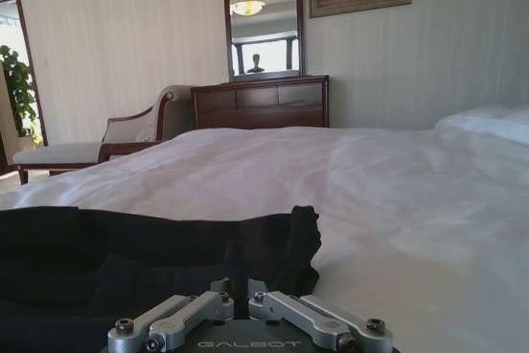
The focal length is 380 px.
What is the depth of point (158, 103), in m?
3.12
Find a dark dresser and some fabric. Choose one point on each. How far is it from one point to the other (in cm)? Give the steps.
Dark dresser: pixel (291, 102), depth ≈ 301.5 cm
Fabric: pixel (424, 210), depth ≈ 49.2 cm
Offset across the image ≈ 87.4 cm
Depth offset = 301.5 - 49.2 = 252.3 cm
Distance = sqrt(offset across the image^2 + depth offset^2) = sqrt(87.4^2 + 252.3^2) = 267.0 cm
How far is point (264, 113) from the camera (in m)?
3.10
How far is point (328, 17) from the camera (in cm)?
319.5
